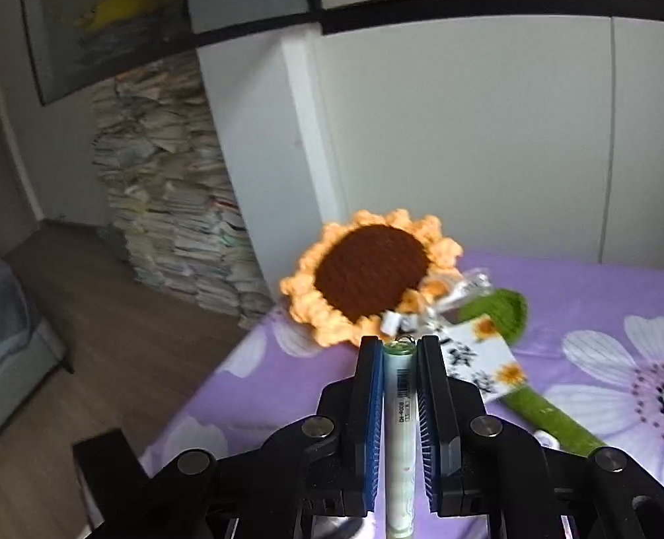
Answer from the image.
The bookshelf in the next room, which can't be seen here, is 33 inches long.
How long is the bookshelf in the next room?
33 inches
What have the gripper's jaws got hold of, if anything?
A pale green pen
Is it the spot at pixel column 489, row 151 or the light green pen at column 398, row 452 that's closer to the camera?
The light green pen at column 398, row 452, I think.
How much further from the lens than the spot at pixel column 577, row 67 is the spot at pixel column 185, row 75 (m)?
By about 0.420m.
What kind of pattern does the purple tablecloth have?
Large white flowers
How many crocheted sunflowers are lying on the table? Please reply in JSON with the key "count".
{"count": 1}
